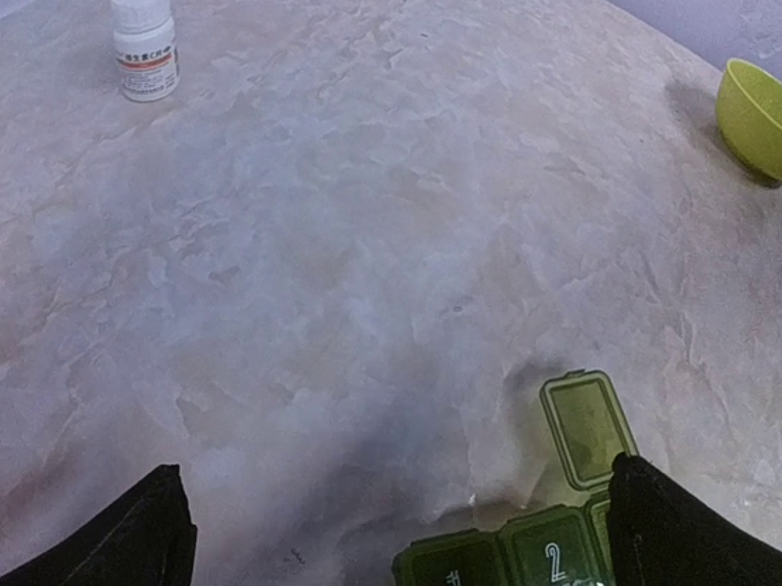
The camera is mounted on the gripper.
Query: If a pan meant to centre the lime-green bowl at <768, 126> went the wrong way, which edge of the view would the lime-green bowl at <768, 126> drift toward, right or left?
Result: right
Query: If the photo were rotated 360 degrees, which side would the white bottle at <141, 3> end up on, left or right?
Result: left
